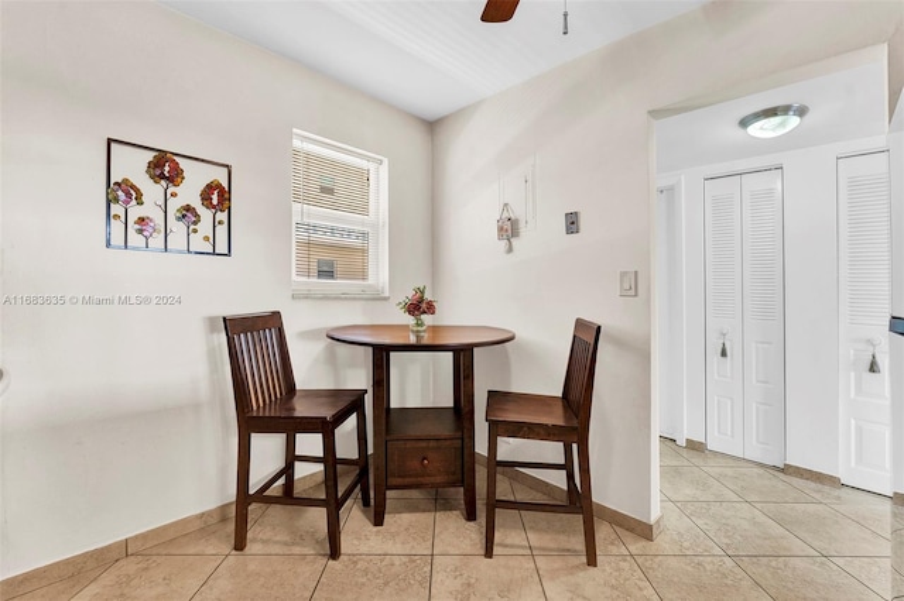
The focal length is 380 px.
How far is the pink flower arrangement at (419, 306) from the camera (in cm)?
218.8
